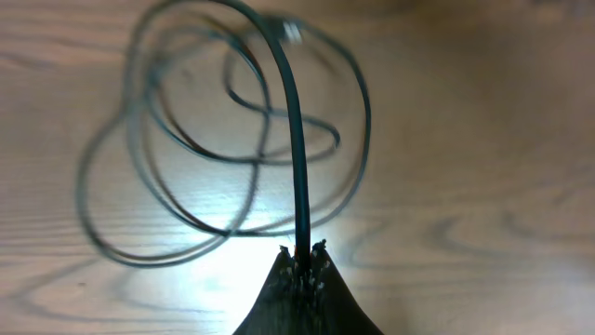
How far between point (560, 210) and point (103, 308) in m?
0.484

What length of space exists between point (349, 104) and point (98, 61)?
225 millimetres

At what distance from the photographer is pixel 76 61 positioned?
0.851ft

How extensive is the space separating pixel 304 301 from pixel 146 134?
258 millimetres

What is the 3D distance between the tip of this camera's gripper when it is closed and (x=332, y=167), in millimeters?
201

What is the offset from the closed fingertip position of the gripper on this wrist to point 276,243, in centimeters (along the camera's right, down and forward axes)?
(-1.8, 4.2, 20.7)

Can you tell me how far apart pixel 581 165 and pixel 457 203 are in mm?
131

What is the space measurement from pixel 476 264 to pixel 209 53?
1.121 ft

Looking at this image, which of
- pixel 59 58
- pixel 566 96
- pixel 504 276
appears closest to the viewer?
pixel 59 58

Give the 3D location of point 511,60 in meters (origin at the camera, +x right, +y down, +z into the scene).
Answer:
(0.202, -0.099, 0.278)

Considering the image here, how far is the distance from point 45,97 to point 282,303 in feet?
1.017

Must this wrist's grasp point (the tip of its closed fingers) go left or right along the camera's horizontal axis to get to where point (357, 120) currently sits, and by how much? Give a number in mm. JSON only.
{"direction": "right", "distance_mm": 59}

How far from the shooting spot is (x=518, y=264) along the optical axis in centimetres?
32.2

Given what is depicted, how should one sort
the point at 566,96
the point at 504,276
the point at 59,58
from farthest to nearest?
the point at 504,276
the point at 566,96
the point at 59,58

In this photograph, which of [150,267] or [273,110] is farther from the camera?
[150,267]

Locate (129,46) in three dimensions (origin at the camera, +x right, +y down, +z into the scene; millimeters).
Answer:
(-143, -103, 259)

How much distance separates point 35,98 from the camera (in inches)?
10.38

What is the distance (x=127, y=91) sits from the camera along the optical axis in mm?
266

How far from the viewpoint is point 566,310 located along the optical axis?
0.336m

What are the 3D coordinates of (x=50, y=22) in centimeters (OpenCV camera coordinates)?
(-20.6, -12.1, 25.2)

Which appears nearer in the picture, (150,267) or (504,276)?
(150,267)

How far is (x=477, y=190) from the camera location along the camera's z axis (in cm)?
30.2

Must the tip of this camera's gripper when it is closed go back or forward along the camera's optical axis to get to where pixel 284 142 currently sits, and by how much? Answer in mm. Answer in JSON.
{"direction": "forward", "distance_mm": 188}

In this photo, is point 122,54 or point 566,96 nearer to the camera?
point 122,54

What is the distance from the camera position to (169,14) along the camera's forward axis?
0.256m

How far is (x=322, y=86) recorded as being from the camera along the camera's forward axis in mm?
274

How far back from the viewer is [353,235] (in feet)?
0.999
